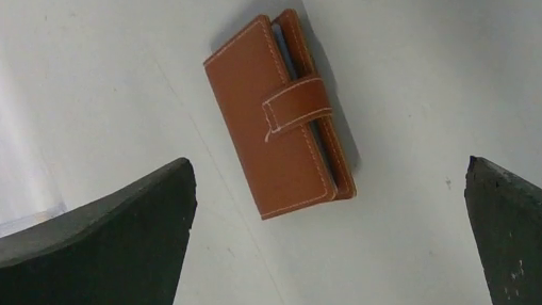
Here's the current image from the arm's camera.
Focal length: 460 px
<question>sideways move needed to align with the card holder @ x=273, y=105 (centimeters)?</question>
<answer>3.1 to the left</answer>
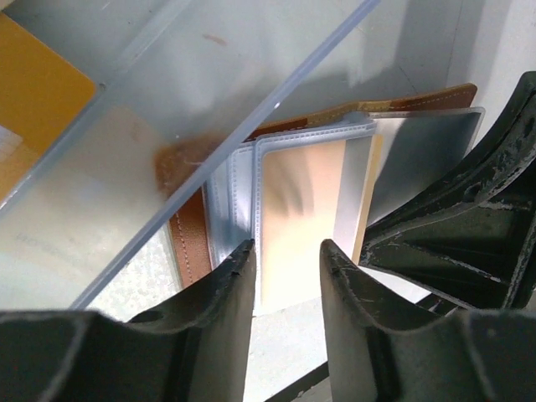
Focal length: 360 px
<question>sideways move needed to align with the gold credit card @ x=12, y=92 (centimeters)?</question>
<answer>6.4 to the left</answer>
